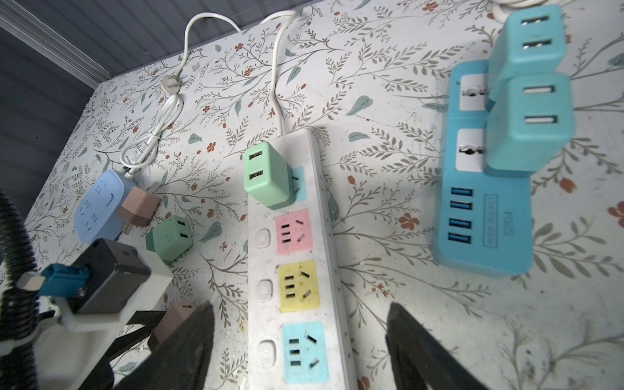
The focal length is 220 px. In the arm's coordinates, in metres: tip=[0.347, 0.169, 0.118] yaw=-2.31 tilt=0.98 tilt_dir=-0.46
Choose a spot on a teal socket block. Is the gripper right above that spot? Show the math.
Teal socket block: at (267, 169)
Spot straight below the gripper: (339, 310)
Offset right in the image ≈ -0.038 m
Offset up in the image ≈ 0.092 m
Image right, in the arm's axes = (cos(yaw), sin(yaw)) = (cos(-2.31), sin(-2.31)) = (-0.674, -0.739)
Image up, in the arm's axes = (-sin(yaw), cos(yaw)) = (0.739, -0.674)
Move = offset right * image right + offset up * image up = -0.038 * (-0.674, -0.739) + 0.092 * (0.739, -0.674) = (0.094, -0.034) m
Goal = tip + move = (0.347, 0.169) + (0.094, -0.034) = (0.441, 0.135) m
Distance to move = sqrt(0.094^2 + (-0.034)^2) = 0.100 m
Lined up (within 0.02 m)? 0.100 >= 0.02, so no
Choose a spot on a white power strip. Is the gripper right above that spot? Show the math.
White power strip: at (300, 342)
Spot straight below the gripper: (339, 310)
Offset right in the image ≈ -0.031 m
Offset up in the image ≈ -0.020 m
Image right, in the arm's axes = (cos(yaw), sin(yaw)) = (cos(-2.31), sin(-2.31)) = (-0.674, -0.739)
Image up, in the arm's axes = (-sin(yaw), cos(yaw)) = (0.739, -0.674)
Move = offset right * image right + offset up * image up = -0.031 * (-0.674, -0.739) + (-0.020) * (0.739, -0.674) = (0.006, 0.036) m
Goal = tip + move = (0.347, 0.169) + (0.006, 0.036) = (0.353, 0.205) m
Distance to move = sqrt(0.006^2 + 0.036^2) = 0.036 m
Lined up (within 0.02 m)? 0.036 >= 0.02, so no
